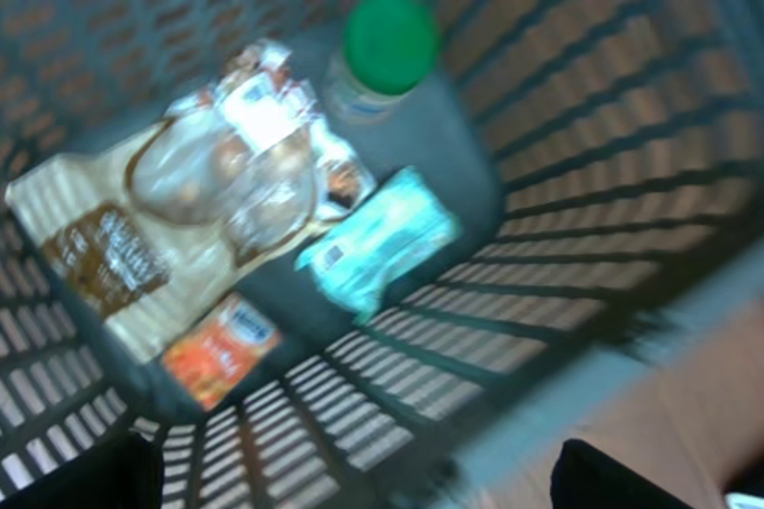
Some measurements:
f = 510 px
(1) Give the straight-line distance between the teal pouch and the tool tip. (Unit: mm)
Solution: Roughly 319 millimetres.
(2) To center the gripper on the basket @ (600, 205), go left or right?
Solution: Right, judging by the image.
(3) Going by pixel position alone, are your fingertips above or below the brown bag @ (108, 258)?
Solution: In the image, the fingertips are below the brown bag @ (108, 258).
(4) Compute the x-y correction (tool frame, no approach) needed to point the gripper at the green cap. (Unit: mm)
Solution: Shift it 26 millimetres right and 69 millimetres up.
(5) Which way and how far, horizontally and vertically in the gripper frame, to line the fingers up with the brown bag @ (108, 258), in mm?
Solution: It's 171 millimetres left and 69 millimetres down in the gripper's frame.
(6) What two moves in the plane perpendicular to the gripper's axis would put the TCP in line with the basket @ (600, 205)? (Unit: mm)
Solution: To line the gripper up with the basket @ (600, 205) in its own frame, it should move 168 millimetres right and 31 millimetres down.
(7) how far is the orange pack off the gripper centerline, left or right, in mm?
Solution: 95 millimetres left, roughly.
